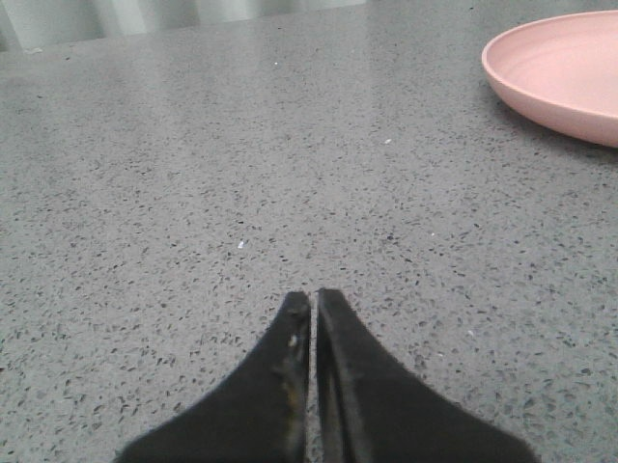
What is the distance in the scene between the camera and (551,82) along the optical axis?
0.322 metres

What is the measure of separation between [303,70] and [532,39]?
0.601ft

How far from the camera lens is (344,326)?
9.7cm

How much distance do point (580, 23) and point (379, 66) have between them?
15.2 cm

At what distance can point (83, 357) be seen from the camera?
178mm

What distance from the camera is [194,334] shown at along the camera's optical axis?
0.181 meters

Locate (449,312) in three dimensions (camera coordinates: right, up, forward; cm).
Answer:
(5.1, -3.7, 17.5)

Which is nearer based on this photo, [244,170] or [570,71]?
[244,170]

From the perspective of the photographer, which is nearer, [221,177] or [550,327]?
[550,327]

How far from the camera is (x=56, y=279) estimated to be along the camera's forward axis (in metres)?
0.219

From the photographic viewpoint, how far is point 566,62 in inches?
13.47

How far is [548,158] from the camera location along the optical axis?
0.826 feet

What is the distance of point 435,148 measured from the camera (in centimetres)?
27.7

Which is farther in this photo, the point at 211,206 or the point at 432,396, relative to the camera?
the point at 211,206

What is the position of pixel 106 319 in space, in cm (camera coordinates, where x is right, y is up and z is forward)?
(-8.2, -4.3, 19.3)

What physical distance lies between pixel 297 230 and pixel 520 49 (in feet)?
0.760

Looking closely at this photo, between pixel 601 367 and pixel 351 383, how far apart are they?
0.115 metres

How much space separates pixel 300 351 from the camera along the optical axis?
0.280 ft

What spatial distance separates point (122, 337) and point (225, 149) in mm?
155

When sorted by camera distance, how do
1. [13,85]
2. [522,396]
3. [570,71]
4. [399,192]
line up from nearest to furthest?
[522,396], [399,192], [570,71], [13,85]

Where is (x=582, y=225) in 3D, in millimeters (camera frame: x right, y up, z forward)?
(117, -6, 206)

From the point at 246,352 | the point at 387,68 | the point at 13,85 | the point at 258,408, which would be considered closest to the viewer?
the point at 258,408
